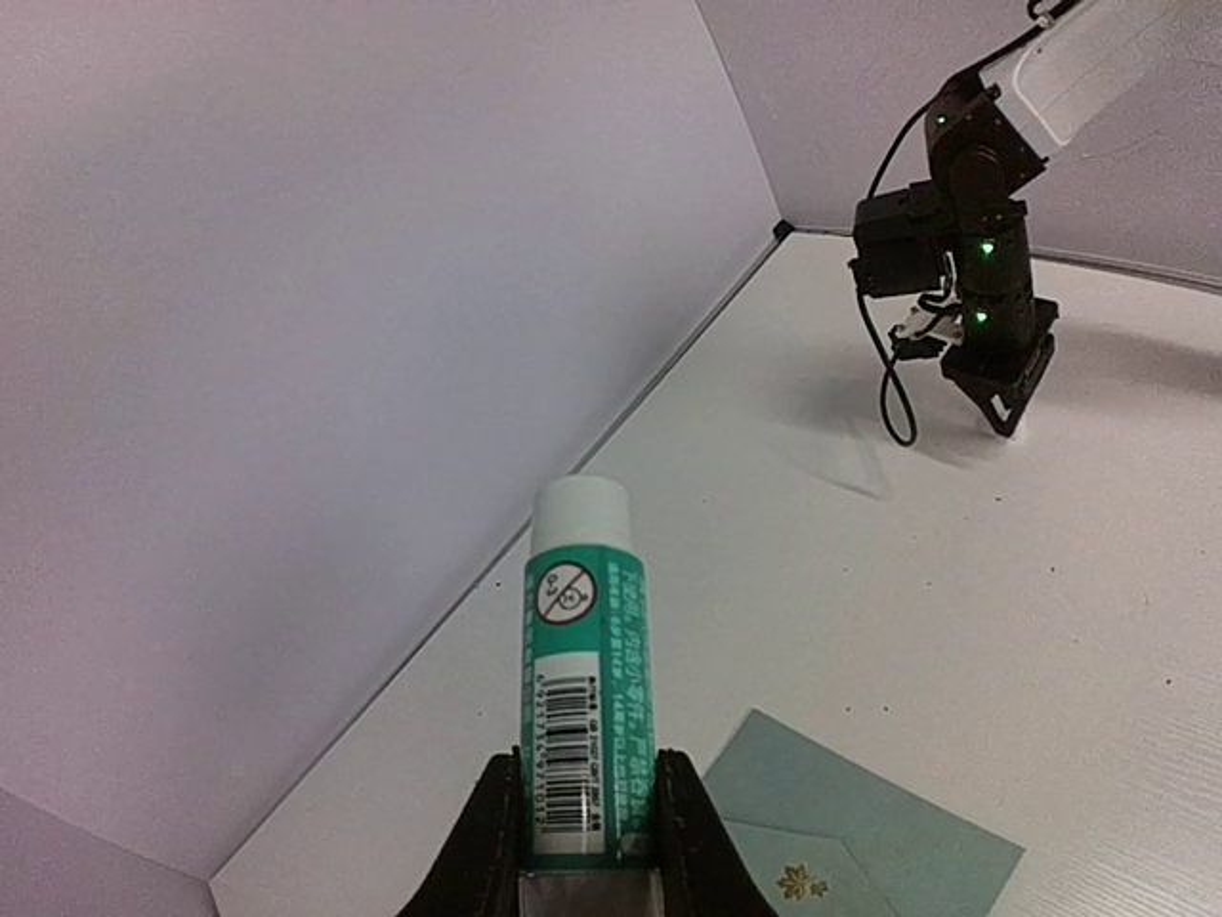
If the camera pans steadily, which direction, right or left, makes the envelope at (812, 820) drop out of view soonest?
Left
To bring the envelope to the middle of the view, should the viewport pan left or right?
Right
